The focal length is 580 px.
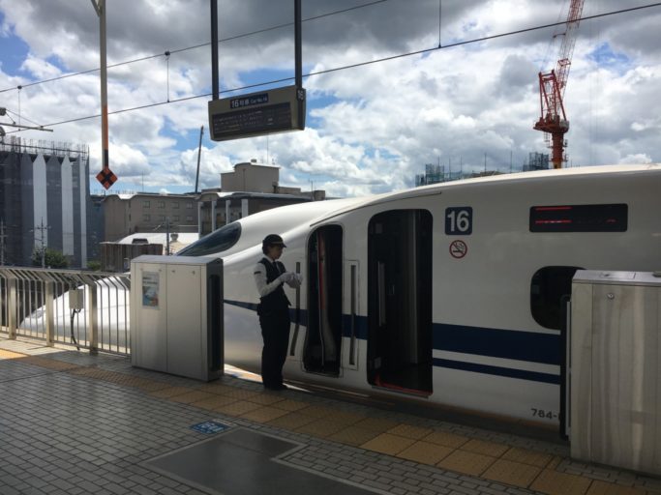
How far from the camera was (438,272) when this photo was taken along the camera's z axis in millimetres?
5812

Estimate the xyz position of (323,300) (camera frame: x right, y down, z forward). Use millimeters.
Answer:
(-82, 639, 7012)

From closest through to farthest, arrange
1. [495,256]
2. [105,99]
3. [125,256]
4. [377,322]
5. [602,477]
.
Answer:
[602,477]
[495,256]
[377,322]
[105,99]
[125,256]

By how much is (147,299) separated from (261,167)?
63.9 meters

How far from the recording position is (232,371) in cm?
831

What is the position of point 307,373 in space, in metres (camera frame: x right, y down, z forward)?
(-0.28, 1.51, 6.93)

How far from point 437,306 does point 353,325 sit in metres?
1.07

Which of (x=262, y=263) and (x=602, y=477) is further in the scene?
(x=262, y=263)

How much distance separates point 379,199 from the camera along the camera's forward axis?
20.6ft

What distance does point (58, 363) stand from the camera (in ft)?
27.5

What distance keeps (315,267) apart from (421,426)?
7.74 ft

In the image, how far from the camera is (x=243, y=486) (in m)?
4.27

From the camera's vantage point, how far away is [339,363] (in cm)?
671

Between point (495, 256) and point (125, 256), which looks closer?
point (495, 256)

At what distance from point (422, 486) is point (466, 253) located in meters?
2.30

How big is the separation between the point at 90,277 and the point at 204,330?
9.36 ft

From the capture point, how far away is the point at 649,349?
4.16 metres

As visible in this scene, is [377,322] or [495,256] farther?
[377,322]

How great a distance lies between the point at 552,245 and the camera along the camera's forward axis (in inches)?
205

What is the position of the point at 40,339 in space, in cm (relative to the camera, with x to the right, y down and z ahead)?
(-509, 162, 1016)

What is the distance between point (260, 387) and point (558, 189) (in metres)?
4.12

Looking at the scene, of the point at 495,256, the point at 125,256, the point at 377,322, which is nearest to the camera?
the point at 495,256

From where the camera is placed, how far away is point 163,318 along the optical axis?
7.54 m
